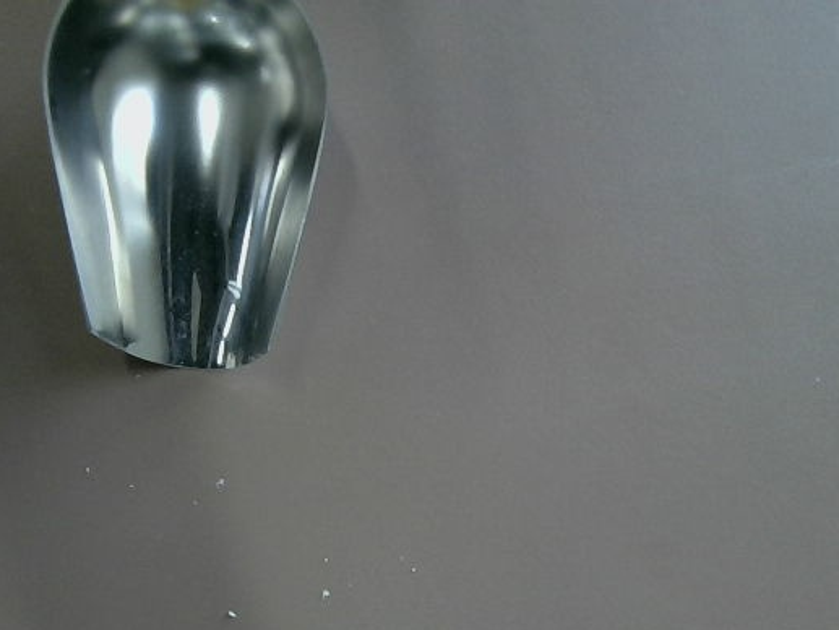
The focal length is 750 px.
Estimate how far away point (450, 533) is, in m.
0.310
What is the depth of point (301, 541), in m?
0.309
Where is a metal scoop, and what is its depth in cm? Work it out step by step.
Position in the image: (187, 104)
Endpoints: (60, 184), (312, 184)
Size in pixels = 312 − 60 = 252 px
Real size ≈ 8.9 cm
Depth = focal length × real size ÷ size in pixels = 750 × 8.9 ÷ 252 = 26.5 cm
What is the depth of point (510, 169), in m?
0.299
